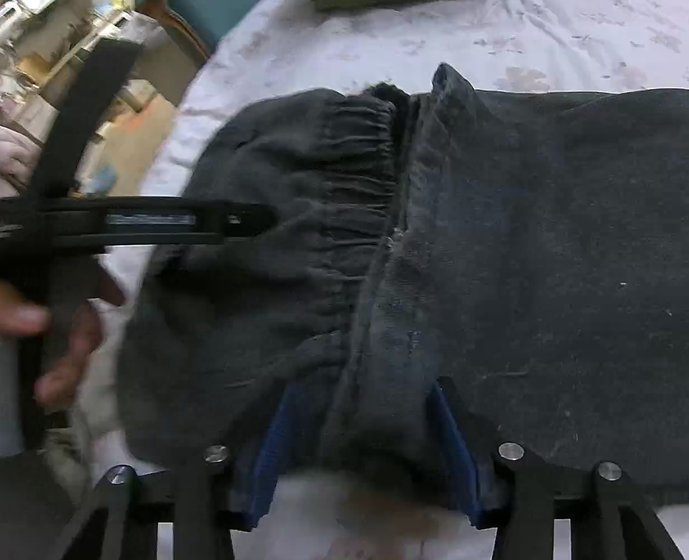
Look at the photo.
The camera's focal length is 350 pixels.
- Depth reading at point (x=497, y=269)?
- approximately 5.9 inches
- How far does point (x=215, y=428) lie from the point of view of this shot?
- approximately 6.7 inches
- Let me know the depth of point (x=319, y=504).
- approximately 5.8 inches
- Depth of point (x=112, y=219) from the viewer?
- approximately 4.5 inches
